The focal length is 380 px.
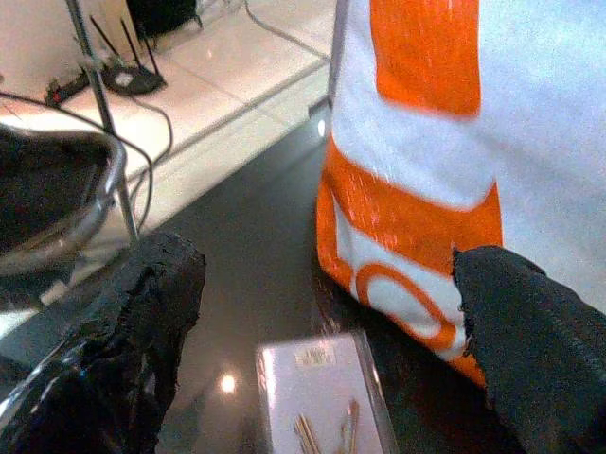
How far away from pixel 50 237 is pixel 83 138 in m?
0.23

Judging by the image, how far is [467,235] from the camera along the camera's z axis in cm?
16.0

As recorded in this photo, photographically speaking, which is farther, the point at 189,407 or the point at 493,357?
the point at 189,407

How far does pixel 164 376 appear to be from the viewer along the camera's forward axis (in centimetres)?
7.1

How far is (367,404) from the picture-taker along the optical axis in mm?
206

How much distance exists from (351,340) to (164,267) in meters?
0.17

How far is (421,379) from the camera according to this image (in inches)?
8.51

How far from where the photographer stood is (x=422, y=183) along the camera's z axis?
166mm

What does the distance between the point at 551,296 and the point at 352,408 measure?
0.525 ft

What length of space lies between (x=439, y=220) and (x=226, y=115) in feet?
3.77

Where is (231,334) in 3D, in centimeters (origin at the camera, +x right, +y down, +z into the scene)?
(-4.4, 6.9, 23.5)

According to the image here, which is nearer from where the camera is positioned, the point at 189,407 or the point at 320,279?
the point at 189,407

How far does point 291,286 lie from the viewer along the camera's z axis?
10.08 inches

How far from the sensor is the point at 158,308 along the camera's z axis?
7.1 centimetres

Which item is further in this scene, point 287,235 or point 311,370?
point 287,235

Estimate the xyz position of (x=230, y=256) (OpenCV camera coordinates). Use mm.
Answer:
(-52, 25, 271)

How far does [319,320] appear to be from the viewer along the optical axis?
0.24 m
